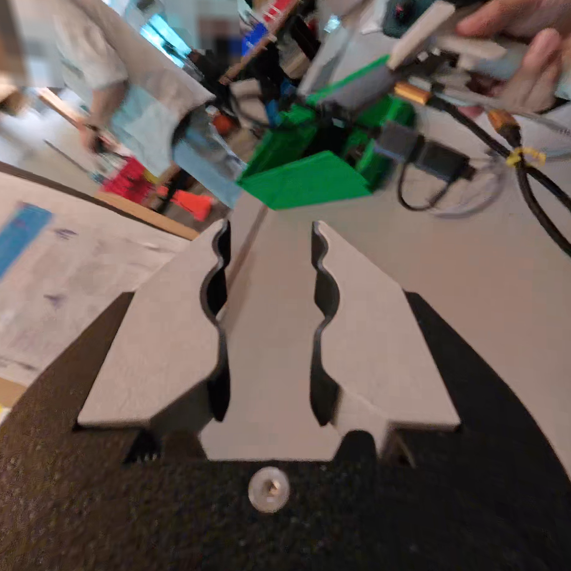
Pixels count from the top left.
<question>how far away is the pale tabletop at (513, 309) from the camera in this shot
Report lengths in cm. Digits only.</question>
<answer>28.4</answer>
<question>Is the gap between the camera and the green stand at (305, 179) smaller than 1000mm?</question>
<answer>yep</answer>
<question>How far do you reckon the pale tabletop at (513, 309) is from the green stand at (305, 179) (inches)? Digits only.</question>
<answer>13.7</answer>
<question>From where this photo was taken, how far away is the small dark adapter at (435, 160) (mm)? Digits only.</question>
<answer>179</answer>
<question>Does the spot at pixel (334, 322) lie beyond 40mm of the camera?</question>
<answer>yep</answer>
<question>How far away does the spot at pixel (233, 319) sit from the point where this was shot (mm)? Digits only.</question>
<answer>572</answer>
